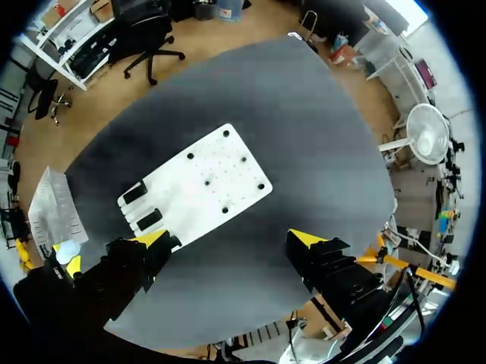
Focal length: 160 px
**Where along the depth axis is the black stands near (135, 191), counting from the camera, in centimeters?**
26.9

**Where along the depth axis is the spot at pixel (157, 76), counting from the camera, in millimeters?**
1078

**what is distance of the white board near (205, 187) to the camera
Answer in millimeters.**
298

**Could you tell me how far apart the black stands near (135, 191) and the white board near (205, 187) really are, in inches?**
5.5

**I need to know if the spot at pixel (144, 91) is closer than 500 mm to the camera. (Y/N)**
N.

